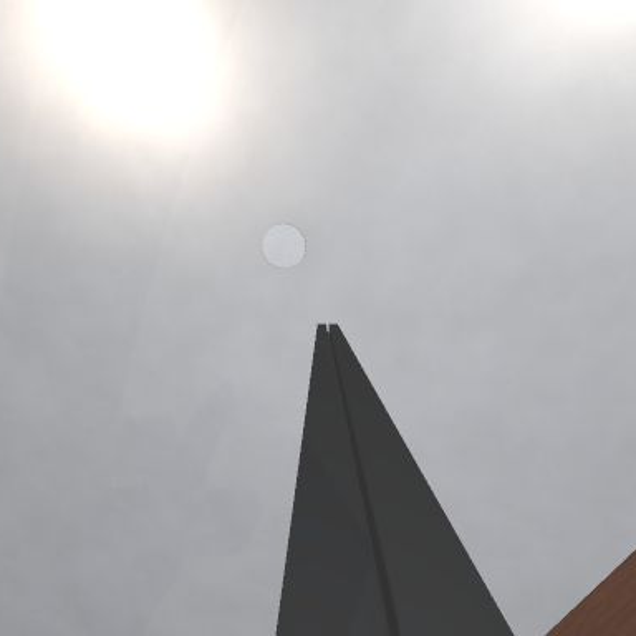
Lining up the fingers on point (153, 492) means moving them 11.3 cm left and 18.3 cm down.
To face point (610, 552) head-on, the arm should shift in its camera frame down.
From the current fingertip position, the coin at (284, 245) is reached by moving 1.5 cm left, 0.1 cm up and 11.2 cm forward.
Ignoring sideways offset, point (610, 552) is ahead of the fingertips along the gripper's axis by 6.1 cm.
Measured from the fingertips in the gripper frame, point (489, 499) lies 11.3 cm right, 15.3 cm down and 7.6 cm forward.
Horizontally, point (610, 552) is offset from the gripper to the right.
